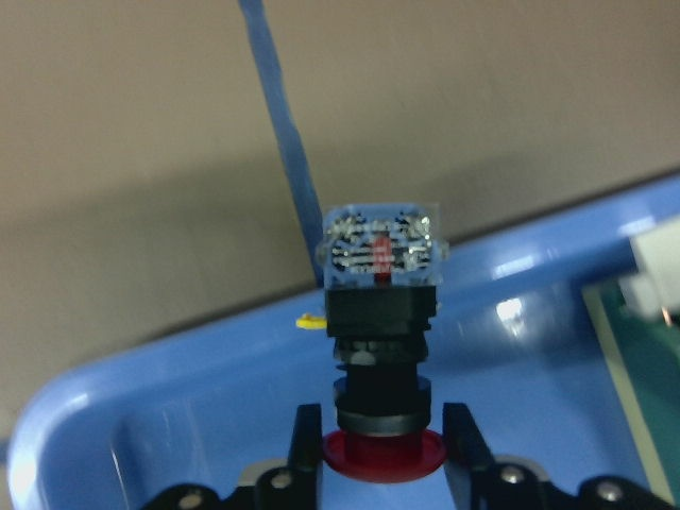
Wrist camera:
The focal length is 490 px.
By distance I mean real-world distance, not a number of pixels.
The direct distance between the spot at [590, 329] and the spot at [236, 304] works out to 0.15 meters.
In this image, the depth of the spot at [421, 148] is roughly 0.21 meters.
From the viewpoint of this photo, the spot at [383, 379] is 0.14 meters away.
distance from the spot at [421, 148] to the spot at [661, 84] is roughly 0.11 meters
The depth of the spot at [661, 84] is 0.21 meters.
